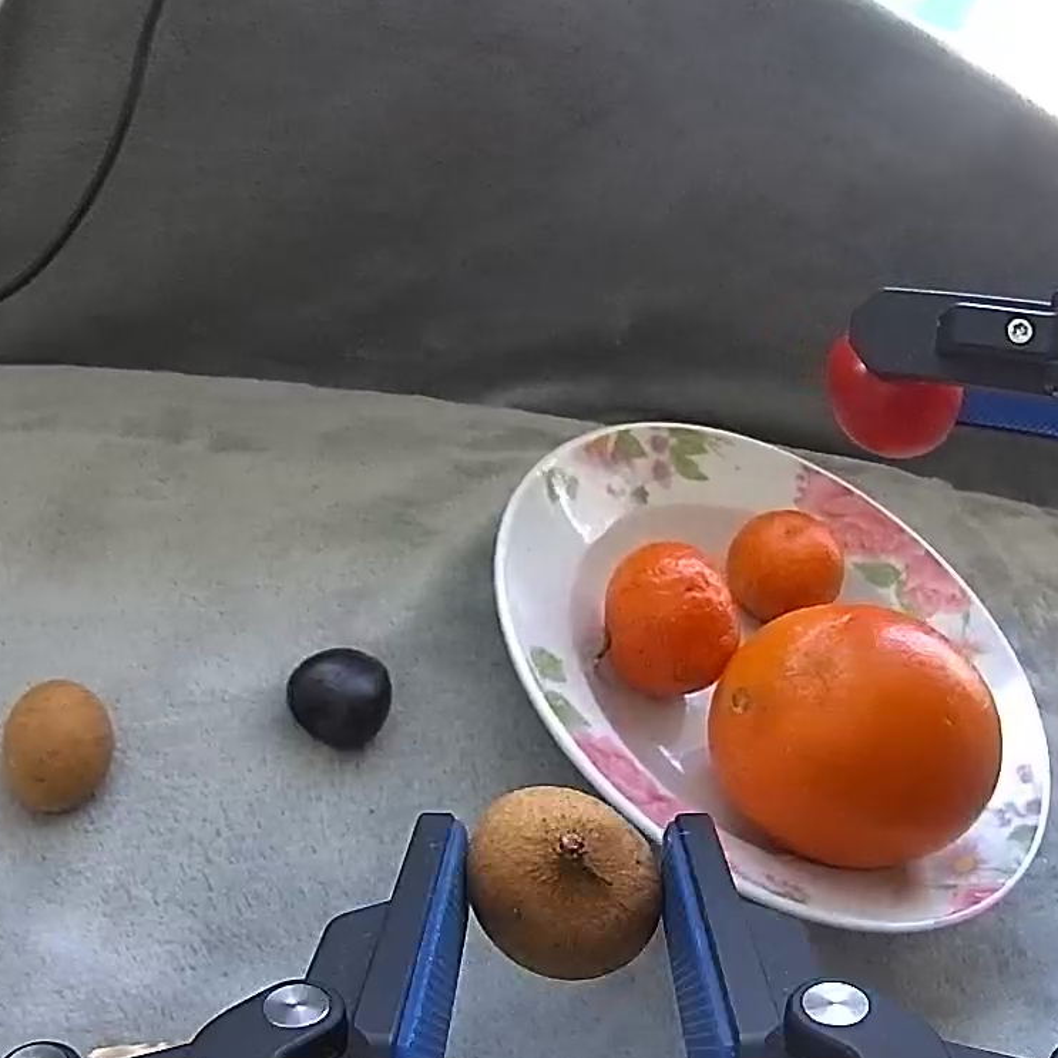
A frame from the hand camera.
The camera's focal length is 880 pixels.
**Which way do you tap the small brown fruit at pixel (x=57, y=746), right or left in this view, to open the gap between it and the brown round fruit at pixel (x=566, y=882)?**
left

**Suppose the dark plum is centered in the frame; which way should the camera turn to center the brown round fruit at pixel (x=566, y=882) instead, right or left?**
right

**If the small brown fruit at pixel (x=57, y=746) is nudged a bit to the right in the camera view, does the horizontal gap between it and the dark plum shrink?**
yes

**Scanning the photo bottom row first and moving up, which gets encountered earlier, the brown round fruit at pixel (x=566, y=882) or the dark plum?**
the brown round fruit

**Viewed upside down, would the dark plum look higher in the photo than the brown round fruit at pixel (x=566, y=882)?**
no

